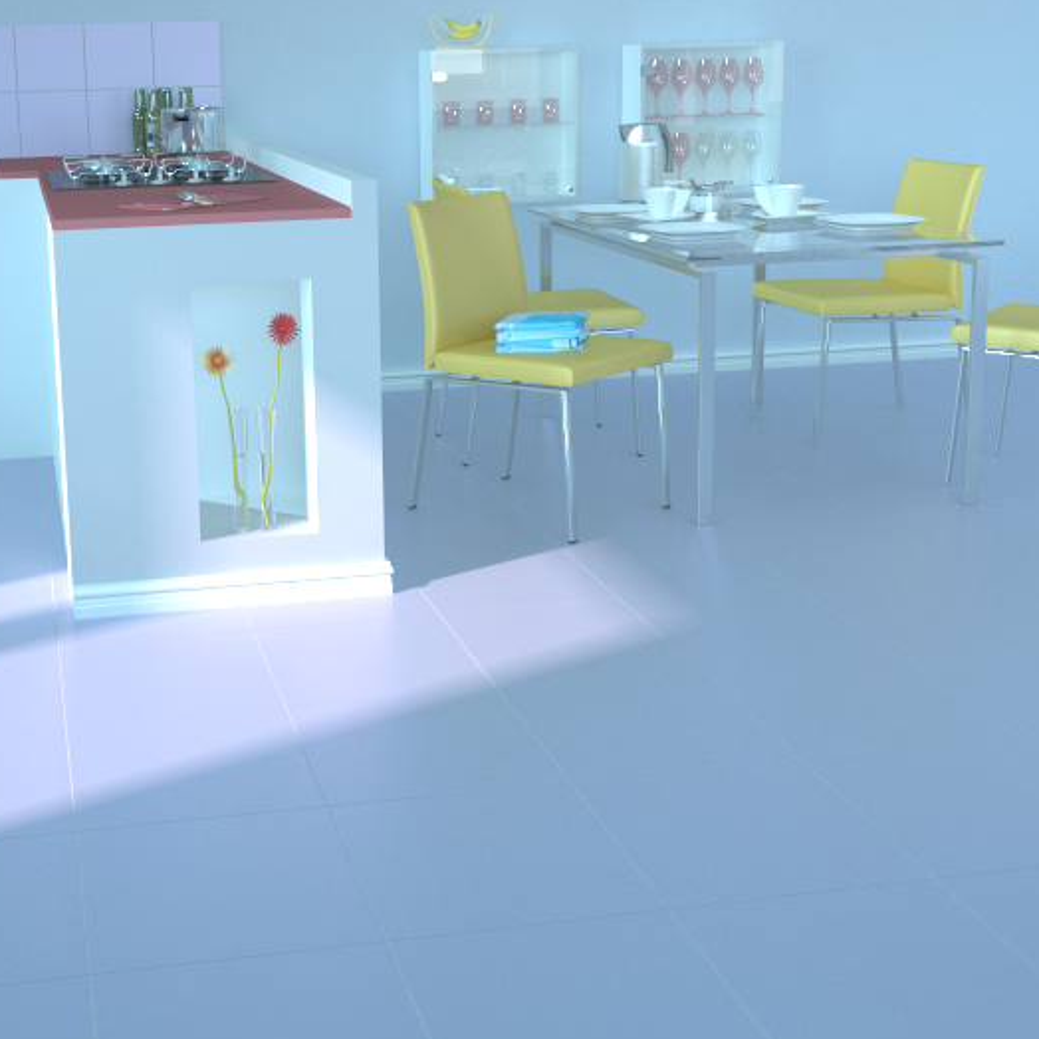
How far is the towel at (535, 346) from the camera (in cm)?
392.7
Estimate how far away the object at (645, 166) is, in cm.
477.4
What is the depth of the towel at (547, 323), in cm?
392.4
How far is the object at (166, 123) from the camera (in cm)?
492.6
